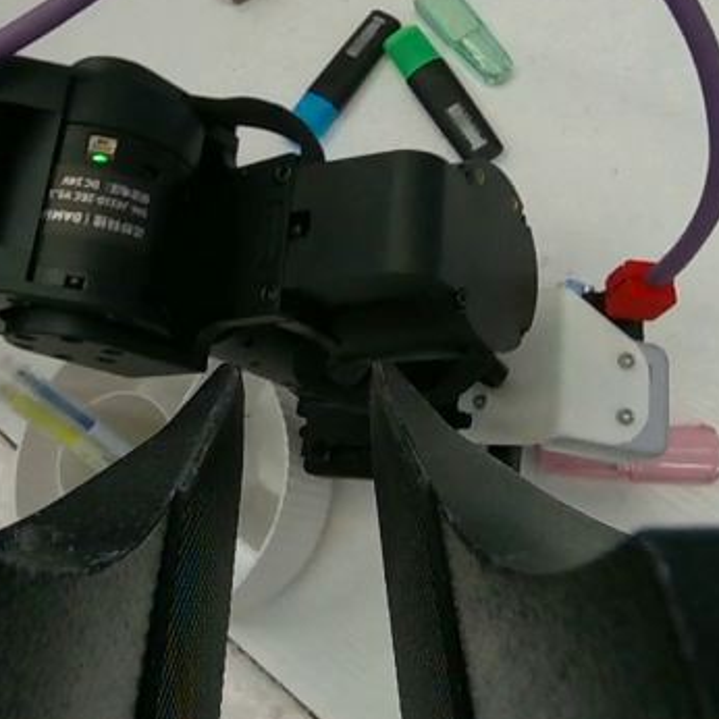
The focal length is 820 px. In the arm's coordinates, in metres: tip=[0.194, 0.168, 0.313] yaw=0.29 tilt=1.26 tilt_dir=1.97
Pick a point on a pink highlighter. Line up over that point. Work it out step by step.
Pink highlighter: pixel (695, 458)
Spot straight below the gripper: (511, 499)
Offset right in the image ≈ 0.089 m
Offset up in the image ≈ 0.015 m
Image right, in the arm's axes = (cos(yaw), sin(yaw)) = (cos(0.29), sin(0.29)) = (0.958, 0.286)
Image up, in the arm's axes = (-sin(yaw), cos(yaw)) = (-0.286, 0.958)
Move = offset right × image right + offset up × image up = 0.089 × (0.958, 0.286) + 0.015 × (-0.286, 0.958) = (0.081, 0.040) m
Goal = tip + move = (0.194, 0.168) + (0.081, 0.040) = (0.275, 0.208) m
Length of the move = √(0.081² + 0.040²) = 0.090 m
Lined up already (within 0.02 m)? 0.090 ≥ 0.02, so no
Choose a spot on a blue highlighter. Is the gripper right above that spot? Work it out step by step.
Blue highlighter: pixel (348, 69)
Spot straight below the gripper: (511, 499)
Offset right in the image ≈ -0.079 m
Offset up in the image ≈ 0.266 m
Image right, in the arm's axes = (cos(yaw), sin(yaw)) = (cos(0.29), sin(0.29)) = (0.958, 0.286)
Image up, in the arm's axes = (-sin(yaw), cos(yaw)) = (-0.286, 0.958)
Move = offset right × image right + offset up × image up = -0.079 × (0.958, 0.286) + 0.266 × (-0.286, 0.958) = (-0.152, 0.232) m
Goal = tip + move = (0.194, 0.168) + (-0.152, 0.232) = (0.042, 0.400) m
Length of the move = √((-0.152)² + 0.232²) = 0.277 m
Lined up (within 0.02 m)? 0.277 ≥ 0.02, so no
